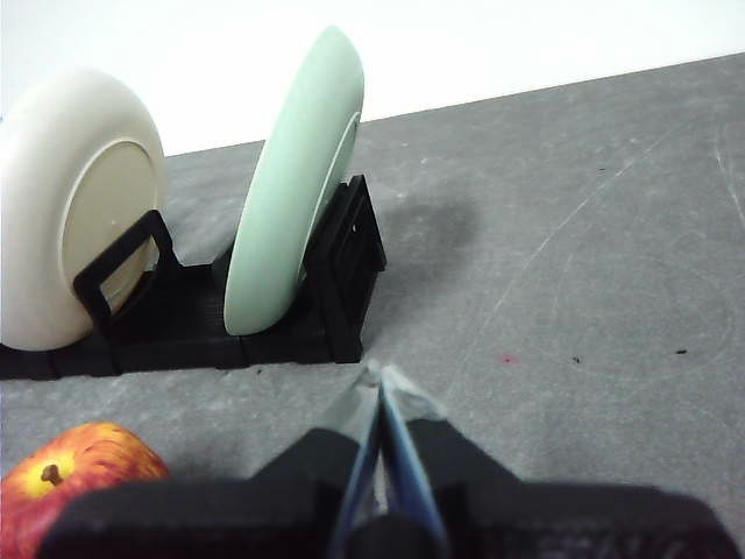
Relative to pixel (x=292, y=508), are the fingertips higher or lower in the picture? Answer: Higher.
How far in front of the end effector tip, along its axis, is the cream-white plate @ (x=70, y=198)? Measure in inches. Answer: About 7.7 in.
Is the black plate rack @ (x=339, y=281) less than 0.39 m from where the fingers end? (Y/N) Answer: Y.
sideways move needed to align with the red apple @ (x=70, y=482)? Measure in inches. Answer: 4.9 in left.
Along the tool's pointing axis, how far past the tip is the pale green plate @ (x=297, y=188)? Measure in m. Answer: About 0.136 m.
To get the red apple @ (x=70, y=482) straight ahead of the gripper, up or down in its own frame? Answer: Down.
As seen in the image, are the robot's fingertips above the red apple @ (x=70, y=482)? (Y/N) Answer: Y.
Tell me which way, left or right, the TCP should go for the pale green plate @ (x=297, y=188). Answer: Left.
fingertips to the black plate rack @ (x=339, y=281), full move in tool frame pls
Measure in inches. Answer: 1.0 in left, 1.7 in down, 6.9 in forward.
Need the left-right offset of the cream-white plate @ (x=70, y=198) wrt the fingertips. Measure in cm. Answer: 18.4 cm left.
